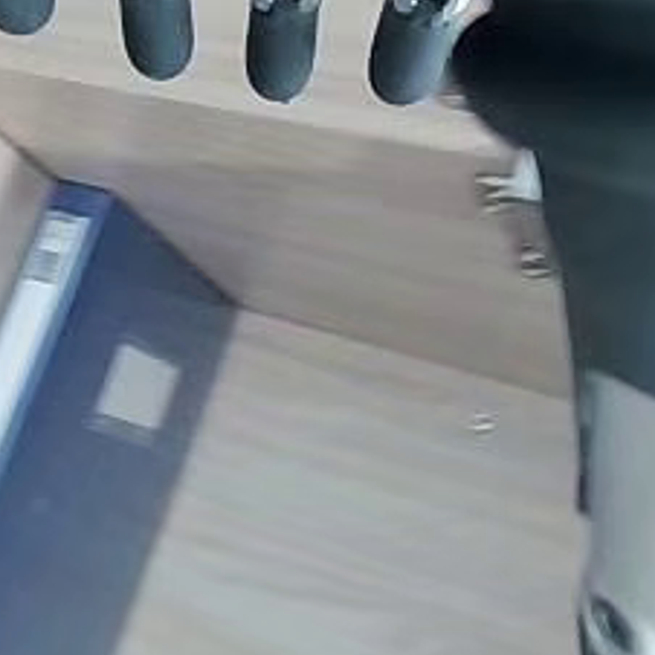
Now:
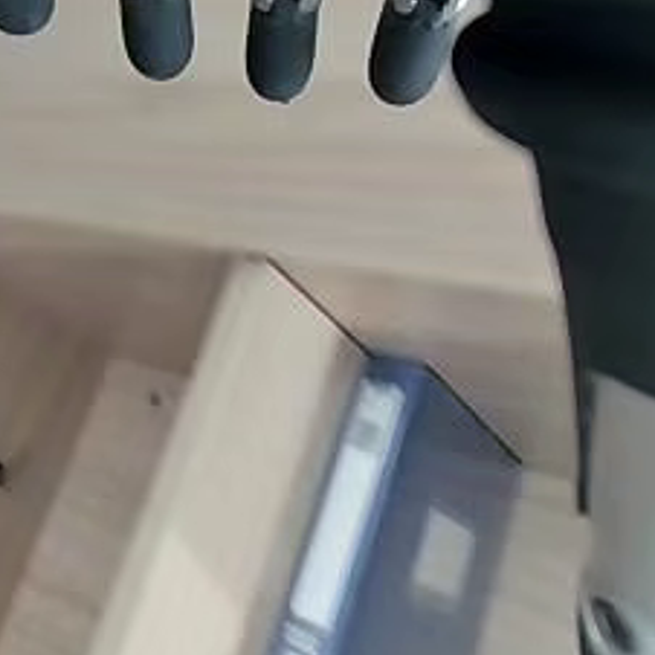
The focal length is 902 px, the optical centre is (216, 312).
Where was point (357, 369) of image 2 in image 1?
[43, 196]
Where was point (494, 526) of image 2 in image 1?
[201, 363]
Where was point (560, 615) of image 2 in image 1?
[255, 447]
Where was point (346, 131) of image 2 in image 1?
out of view
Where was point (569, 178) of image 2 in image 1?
on the gripper
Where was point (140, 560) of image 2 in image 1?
out of view
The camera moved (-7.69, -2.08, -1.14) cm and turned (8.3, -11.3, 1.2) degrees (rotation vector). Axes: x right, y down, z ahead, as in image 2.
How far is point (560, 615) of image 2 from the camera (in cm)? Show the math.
Same point in image 1: (255, 447)
Lens distortion: small
Corrected for the turn = (255, 447) rotated by (-8.3, 11.3, -1.2) degrees = (446, 588)
Disparity in x = 446 − 560 = -114 px
Pixels from centre = 446 − 216 = 230 px
Depth = (focal length × move right − pixels from centre × move ahead) ÷ disparity = (902 × (-7.69) − 230 × (-1.14)) ÷ (-114) = (-6936.38 − (-262.2)) ÷ (-114) = -6674.18 ÷ (-114) = 58.5 cm
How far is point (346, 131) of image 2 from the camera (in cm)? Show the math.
Same point in image 1: out of view, so can't triangulate
Estimated depth ≈ 31.1 cm
